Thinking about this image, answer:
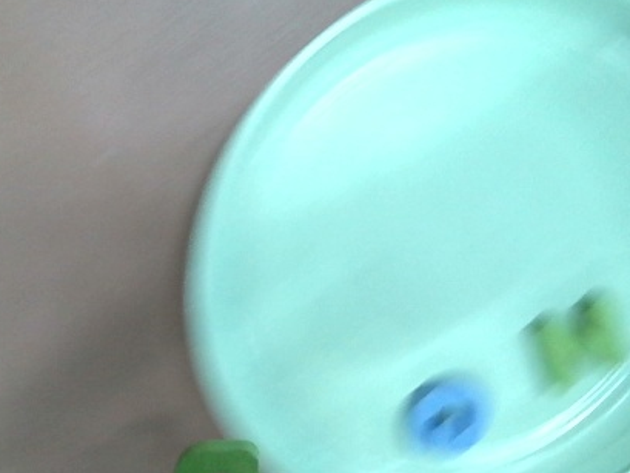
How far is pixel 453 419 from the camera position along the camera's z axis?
0.23 m

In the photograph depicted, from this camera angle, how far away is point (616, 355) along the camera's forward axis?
0.24 metres

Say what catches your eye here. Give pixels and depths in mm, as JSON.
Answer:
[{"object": "blue blob", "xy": [447, 416], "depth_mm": 231}]

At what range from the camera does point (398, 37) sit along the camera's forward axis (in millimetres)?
197

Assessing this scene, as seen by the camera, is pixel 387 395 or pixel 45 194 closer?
pixel 45 194

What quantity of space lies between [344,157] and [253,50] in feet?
0.15

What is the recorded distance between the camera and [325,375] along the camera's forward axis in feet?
0.73

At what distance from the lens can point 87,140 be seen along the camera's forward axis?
19.6 centimetres

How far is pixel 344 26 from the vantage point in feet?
0.59

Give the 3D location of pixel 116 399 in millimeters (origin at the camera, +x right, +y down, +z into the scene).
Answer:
(-75, 62, 214)

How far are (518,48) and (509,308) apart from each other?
0.09 meters

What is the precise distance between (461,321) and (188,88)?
0.13 metres

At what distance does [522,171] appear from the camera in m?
0.22

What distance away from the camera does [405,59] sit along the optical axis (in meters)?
0.20

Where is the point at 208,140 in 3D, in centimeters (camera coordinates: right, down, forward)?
(-3.6, -3.2, 20.4)

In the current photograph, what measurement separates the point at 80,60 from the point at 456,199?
5.37 inches

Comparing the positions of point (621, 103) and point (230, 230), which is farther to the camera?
point (621, 103)

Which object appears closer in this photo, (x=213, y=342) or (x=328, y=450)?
(x=213, y=342)
